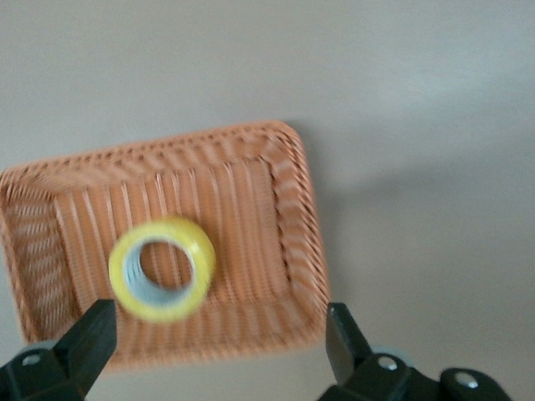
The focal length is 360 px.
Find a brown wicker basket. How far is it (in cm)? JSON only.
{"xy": [237, 178], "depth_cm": 42.9}
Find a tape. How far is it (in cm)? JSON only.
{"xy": [151, 302], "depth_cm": 40.8}
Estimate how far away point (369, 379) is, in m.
0.097
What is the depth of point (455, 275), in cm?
42.5
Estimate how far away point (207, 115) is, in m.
0.425
